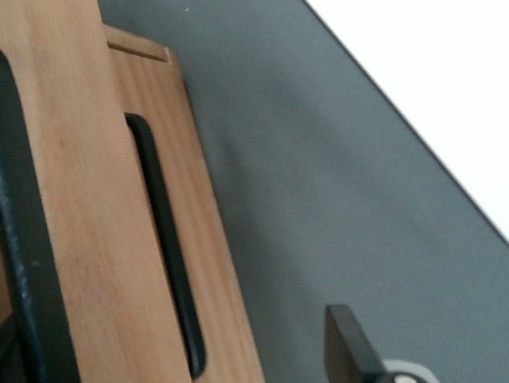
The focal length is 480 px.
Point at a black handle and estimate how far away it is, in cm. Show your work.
Location: (142, 131)
Edge pixels: (136, 115), (201, 373)
Apparent size = sqrt((201 - 136)^2 + (373 - 115)^2) = 266 px
True size ≈ 15.9 cm
Distance = focal length * true size / apparent size = 480 * 15.9 / 266 = 28.7 cm
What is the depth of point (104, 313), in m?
0.194
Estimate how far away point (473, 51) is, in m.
0.325
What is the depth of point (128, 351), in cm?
19.8
